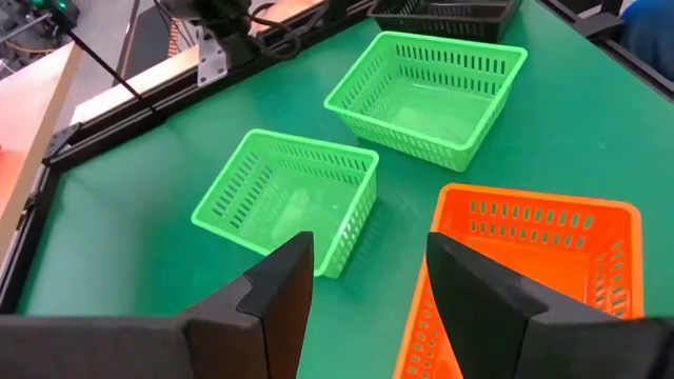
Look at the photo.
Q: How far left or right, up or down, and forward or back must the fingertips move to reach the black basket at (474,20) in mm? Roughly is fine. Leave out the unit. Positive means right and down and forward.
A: (+119, -101, +268)
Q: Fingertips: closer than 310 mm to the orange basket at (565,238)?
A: Yes
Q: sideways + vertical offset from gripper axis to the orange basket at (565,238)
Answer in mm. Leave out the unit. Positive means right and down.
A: (+146, +55)
